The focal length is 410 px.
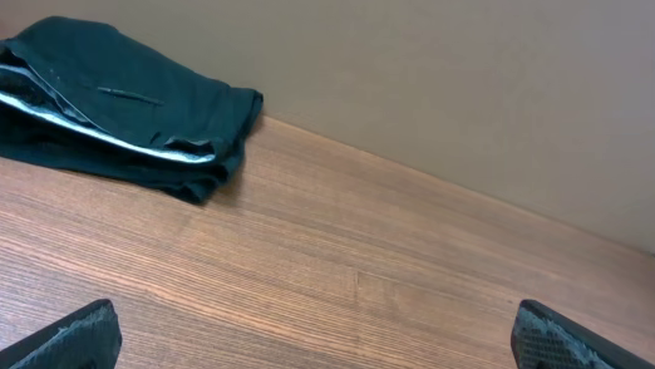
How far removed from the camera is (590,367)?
0.071 metres

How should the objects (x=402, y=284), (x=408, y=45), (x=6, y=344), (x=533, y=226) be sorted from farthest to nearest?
(x=533, y=226)
(x=408, y=45)
(x=402, y=284)
(x=6, y=344)

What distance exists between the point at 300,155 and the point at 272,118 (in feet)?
0.321

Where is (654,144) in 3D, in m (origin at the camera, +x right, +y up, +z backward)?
(0.485, 0.059, -0.607)

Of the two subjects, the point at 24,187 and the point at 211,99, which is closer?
the point at 24,187

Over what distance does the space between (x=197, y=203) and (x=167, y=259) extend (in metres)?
0.079

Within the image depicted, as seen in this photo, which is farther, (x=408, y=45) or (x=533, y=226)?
(x=533, y=226)

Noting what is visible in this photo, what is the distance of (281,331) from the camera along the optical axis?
30.2 centimetres

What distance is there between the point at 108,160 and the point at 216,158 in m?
0.097

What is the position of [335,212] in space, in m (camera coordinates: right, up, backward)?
(0.009, -0.032, -0.462)

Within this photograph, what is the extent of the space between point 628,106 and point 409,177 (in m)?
0.320

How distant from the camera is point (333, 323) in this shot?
1.076 feet

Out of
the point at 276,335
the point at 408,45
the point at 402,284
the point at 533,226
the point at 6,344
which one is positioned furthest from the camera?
the point at 533,226

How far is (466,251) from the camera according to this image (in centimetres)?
49.6

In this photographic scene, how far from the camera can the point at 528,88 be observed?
1.867ft

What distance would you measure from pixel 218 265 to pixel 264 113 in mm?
326

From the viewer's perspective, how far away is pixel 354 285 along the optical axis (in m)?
0.374

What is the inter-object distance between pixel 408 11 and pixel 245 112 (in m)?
0.246

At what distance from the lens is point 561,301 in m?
0.482

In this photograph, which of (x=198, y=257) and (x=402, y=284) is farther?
(x=402, y=284)

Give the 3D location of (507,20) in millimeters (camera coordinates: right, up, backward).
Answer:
(231, 211, -521)

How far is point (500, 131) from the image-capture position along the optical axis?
0.607 m

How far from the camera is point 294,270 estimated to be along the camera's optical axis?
0.360 metres
